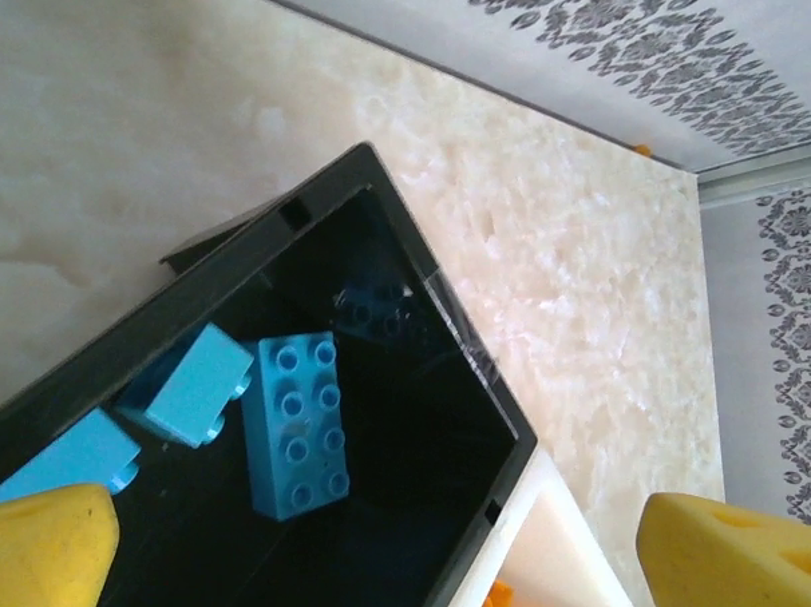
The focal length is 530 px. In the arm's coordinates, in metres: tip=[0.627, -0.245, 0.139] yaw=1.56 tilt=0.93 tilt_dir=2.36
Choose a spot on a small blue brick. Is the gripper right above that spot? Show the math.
Small blue brick: at (178, 397)
Where the gripper would land: (153, 463)
Error right in the picture ~ -0.006 m (measured in the arm's xy plane; from this camera angle, the point appears right of the landing spot)
Error up in the picture ~ 0.022 m
Picture right, in the arm's axes = (cos(yaw), sin(yaw)) = (cos(1.56), sin(1.56)) = (0.011, 1.000)
Picture up, in the arm's axes = (-sin(yaw), cos(yaw)) = (-1.000, 0.011)
Move = error right * picture right + error up * picture up = -0.006 * (0.011, 1.000) + 0.022 * (-1.000, 0.011) = (-0.022, -0.006) m
Target = tip + move = (0.627, -0.245) + (-0.022, -0.006) = (0.605, -0.251) m
Distance to move = sqrt((-0.022)**2 + (-0.006)**2) = 0.023 m
Lined up (within 0.02 m)? 0.023 >= 0.02, so no
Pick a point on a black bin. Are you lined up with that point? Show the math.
Black bin: at (336, 258)
Where the gripper would land: (153, 463)
Error right in the picture ~ 0.036 m
Error up in the picture ~ 0.067 m
Picture right, in the arm's axes = (cos(yaw), sin(yaw)) = (cos(1.56), sin(1.56)) = (0.011, 1.000)
Picture up, in the arm's axes = (-sin(yaw), cos(yaw)) = (-1.000, 0.011)
Move = error right * picture right + error up * picture up = 0.036 * (0.011, 1.000) + 0.067 * (-1.000, 0.011) = (-0.067, 0.037) m
Target = tip + move = (0.627, -0.245) + (-0.067, 0.037) = (0.560, -0.208) m
Distance to move = sqrt((-0.067)**2 + 0.037**2) = 0.077 m
Lined up (within 0.02 m)? 0.077 >= 0.02, so no
